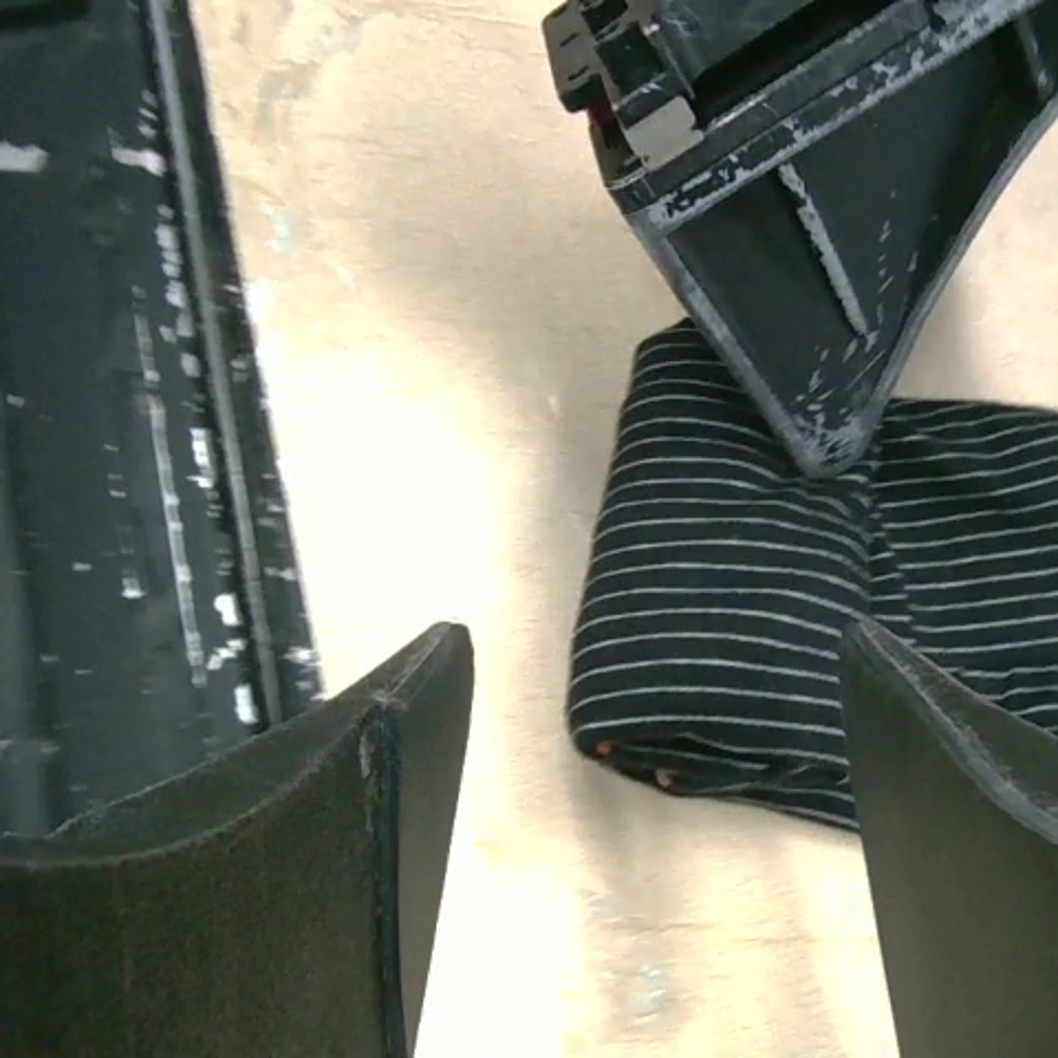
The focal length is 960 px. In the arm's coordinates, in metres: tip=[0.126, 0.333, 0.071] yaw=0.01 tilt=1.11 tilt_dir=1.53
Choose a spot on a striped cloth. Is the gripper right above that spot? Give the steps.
Striped cloth: at (1021, 534)
Spot straight below the gripper: (646, 657)
Gap right in the image ≈ 0.084 m
Gap up in the image ≈ 0.029 m
Image right, in the arm's axes = (cos(yaw), sin(yaw)) = (cos(0.01), sin(0.01)) = (1.000, 0.010)
Image up, in the arm's axes = (-sin(yaw), cos(yaw)) = (-0.010, 1.000)
Move = gap right × image right + gap up × image up = 0.084 × (1.000, 0.010) + 0.029 × (-0.010, 1.000) = (0.084, 0.030) m
Goal = tip + move = (0.126, 0.333) + (0.084, 0.030) = (0.210, 0.363) m
Length of the move = √(0.084² + 0.030²) = 0.089 m
Lined up (within 0.02 m)? 0.089 ≥ 0.02, so no
